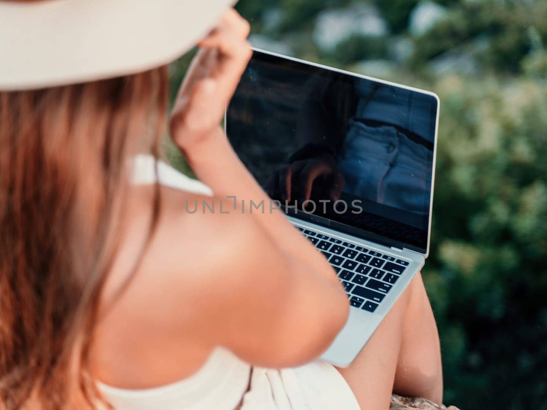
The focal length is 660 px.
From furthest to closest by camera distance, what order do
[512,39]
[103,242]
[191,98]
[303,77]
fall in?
[512,39] > [303,77] > [191,98] > [103,242]

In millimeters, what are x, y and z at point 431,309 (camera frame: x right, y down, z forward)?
(277, 183, 1157)

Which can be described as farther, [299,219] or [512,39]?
[512,39]

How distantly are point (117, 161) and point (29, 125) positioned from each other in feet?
0.26

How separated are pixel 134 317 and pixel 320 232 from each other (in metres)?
0.58

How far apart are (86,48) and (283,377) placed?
0.54m

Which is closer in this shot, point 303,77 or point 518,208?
point 303,77

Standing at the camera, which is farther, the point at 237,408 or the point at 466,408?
the point at 466,408

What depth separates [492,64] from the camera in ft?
6.76

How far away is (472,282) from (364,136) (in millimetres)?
779

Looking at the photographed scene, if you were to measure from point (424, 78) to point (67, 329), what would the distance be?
1.71m

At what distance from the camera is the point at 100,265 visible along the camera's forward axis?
2.00 ft

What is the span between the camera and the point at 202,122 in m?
0.73

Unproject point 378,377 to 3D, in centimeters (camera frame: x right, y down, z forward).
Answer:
(15, 25, 96)

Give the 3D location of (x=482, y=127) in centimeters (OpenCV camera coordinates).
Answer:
(55, -20, 173)

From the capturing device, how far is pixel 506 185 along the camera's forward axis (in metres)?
1.69

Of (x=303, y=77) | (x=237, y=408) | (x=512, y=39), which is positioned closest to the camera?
(x=237, y=408)

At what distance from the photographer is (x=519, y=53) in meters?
2.03

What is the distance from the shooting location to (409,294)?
3.57 ft

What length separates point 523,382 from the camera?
1.62m

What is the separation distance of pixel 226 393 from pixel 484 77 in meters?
1.52

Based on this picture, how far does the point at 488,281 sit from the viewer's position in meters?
1.69

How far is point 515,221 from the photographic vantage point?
1.66 metres
